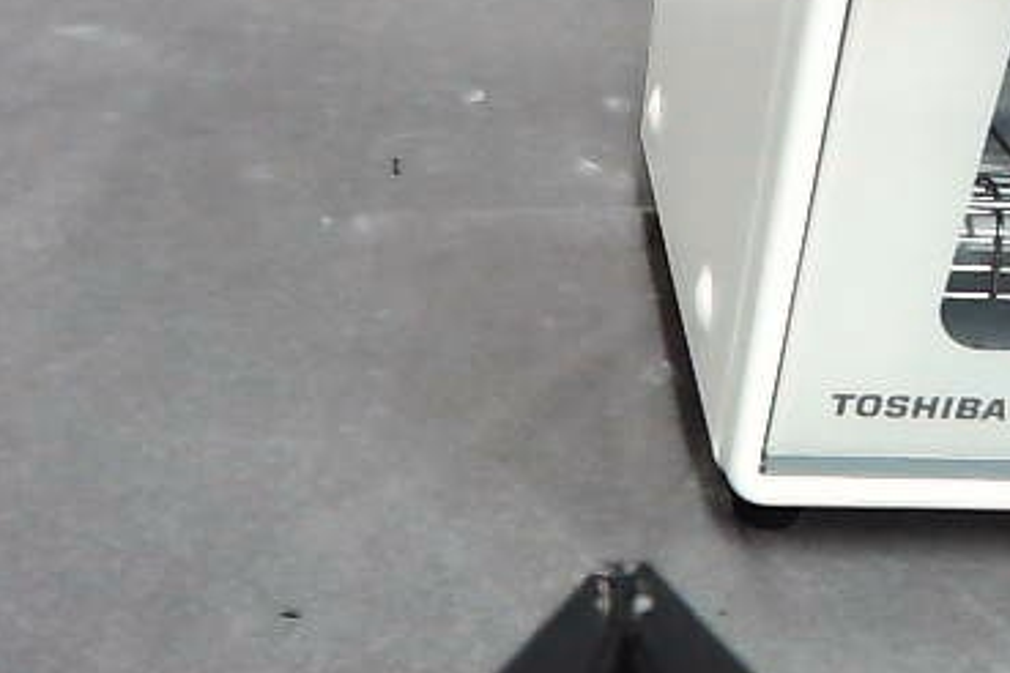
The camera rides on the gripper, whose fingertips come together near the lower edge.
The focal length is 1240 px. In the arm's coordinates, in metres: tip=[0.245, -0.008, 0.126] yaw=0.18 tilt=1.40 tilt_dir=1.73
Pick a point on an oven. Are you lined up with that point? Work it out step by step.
Oven: at (921, 108)
Where the gripper would land if it went straight down: below the picture
Offset right in the picture ≈ 0.053 m
Offset up in the picture ≈ 0.132 m
Picture right, in the arm's axes = (cos(yaw), sin(yaw)) = (cos(0.18), sin(0.18)) = (0.984, 0.179)
Picture up, in the arm's axes = (-sin(yaw), cos(yaw)) = (-0.179, 0.984)
Move = offset right × picture right + offset up × picture up = 0.053 × (0.984, 0.179) + 0.132 × (-0.179, 0.984) = (0.029, 0.139) m
New position = tip + move = (0.245, -0.008) + (0.029, 0.139) = (0.274, 0.131) m
Length of the move = √(0.029² + 0.139²) = 0.142 m
Lined up (within 0.02 m)? 0.142 ≥ 0.02, so no
